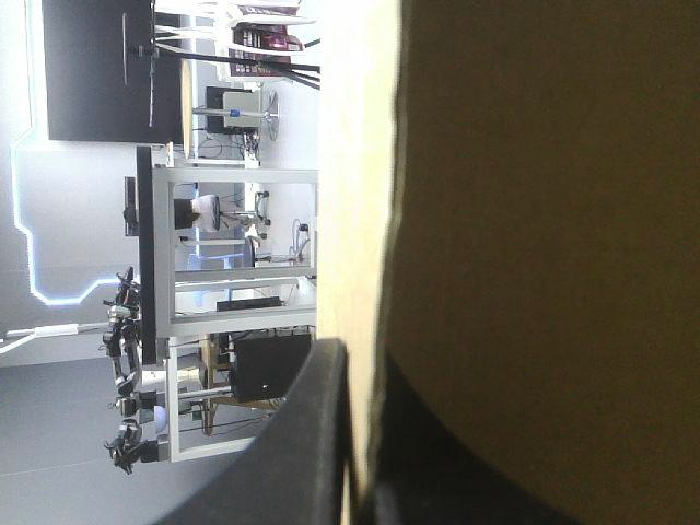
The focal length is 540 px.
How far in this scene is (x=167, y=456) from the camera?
256.6cm

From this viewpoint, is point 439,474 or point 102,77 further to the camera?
point 102,77

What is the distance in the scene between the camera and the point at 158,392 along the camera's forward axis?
8.634 feet

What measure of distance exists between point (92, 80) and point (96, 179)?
70.6 centimetres

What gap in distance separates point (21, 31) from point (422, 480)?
453.9 cm

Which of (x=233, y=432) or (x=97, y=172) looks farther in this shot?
(x=97, y=172)

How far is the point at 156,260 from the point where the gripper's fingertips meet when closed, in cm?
180.9

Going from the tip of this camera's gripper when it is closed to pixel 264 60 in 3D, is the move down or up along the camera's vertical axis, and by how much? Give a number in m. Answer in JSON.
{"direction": "up", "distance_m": 0.772}

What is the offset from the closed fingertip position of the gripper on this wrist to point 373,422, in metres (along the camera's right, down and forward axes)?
(0.003, -0.003, -0.037)

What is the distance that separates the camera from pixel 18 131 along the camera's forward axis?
3828 mm

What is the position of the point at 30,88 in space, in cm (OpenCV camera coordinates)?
(-219.2, -102.7, 379.9)

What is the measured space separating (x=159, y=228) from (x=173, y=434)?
3.894ft

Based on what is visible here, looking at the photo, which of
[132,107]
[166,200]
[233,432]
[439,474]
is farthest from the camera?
[132,107]

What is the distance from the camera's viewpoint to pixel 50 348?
3.951 metres

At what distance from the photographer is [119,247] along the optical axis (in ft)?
13.471

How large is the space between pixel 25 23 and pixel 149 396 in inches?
108.94

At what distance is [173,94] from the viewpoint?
13.821 feet

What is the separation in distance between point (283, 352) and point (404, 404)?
263.3 cm

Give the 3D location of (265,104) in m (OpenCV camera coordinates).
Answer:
(-0.719, -1.173, 4.840)

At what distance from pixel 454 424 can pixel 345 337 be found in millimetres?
31

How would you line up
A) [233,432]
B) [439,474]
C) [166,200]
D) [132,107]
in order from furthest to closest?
[132,107]
[233,432]
[166,200]
[439,474]

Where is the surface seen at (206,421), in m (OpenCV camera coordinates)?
(-0.706, 0.943, 2.752)

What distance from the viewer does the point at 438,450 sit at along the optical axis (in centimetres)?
7.4

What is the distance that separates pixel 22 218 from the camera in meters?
3.903

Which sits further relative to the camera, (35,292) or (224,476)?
(35,292)

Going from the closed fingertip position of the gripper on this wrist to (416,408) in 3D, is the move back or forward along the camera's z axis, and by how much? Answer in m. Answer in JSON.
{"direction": "back", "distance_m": 0.034}

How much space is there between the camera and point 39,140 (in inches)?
152.53
